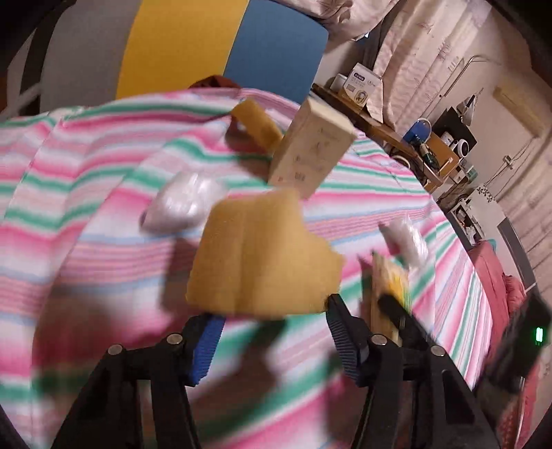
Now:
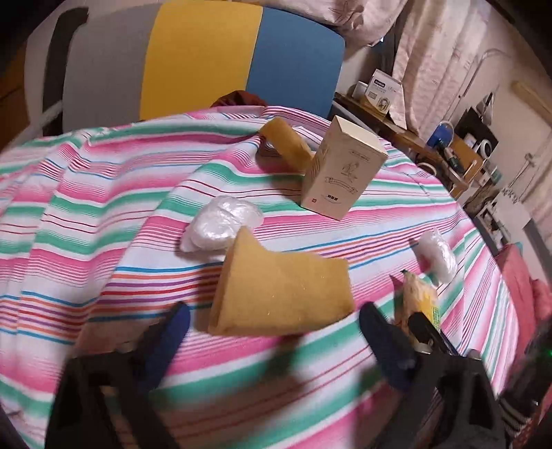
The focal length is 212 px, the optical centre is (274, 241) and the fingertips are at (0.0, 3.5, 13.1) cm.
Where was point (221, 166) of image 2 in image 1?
[190, 143]
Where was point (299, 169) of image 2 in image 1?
[268, 149]
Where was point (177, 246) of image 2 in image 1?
[141, 220]
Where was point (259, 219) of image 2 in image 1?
[224, 194]
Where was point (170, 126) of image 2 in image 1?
[142, 105]
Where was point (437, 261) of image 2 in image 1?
[408, 246]
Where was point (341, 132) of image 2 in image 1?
[310, 112]
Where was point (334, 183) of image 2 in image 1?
[301, 162]
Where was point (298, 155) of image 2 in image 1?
[268, 136]
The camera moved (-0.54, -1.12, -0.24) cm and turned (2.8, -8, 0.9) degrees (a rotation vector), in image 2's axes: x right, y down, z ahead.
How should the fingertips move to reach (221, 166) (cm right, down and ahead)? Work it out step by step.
Same point in image 1: (190, 143)
Lens distortion: too large to triangulate
Depth by eye ≈ 19.4 cm
Right of the camera ≈ -5.2 cm
Down from the camera ≈ -7.3 cm
Offset = (right, down, depth) - fingertips = (-5.2, -7.3, 19.4) - (0.0, 3.5, 13.1) = (-5.2, -10.8, 6.3) cm
Between the fingers? no
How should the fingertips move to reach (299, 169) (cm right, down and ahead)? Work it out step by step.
Same point in image 1: (268, 149)
Lens distortion: small
Corrected for the turn = (268, 149) rotated by (-2.8, 8, -0.9) degrees = (296, 161)
Disparity in y = 161 - 169 = -8 px, too small to triangulate
Depth by eye ≈ 24.3 cm
Right of the camera ≈ 3.0 cm
Down from the camera ≈ -8.7 cm
Offset = (right, down, depth) - fingertips = (3.0, -8.7, 24.3) - (0.0, 3.5, 13.1) = (3.0, -12.2, 11.2) cm
Between the fingers? no
